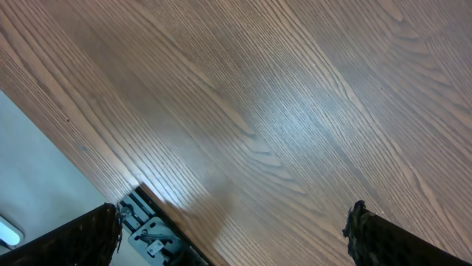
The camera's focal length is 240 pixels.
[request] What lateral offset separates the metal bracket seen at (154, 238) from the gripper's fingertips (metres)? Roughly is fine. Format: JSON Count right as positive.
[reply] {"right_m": -0.13}
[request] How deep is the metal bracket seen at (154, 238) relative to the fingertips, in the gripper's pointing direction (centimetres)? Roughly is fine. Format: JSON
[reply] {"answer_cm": 20}
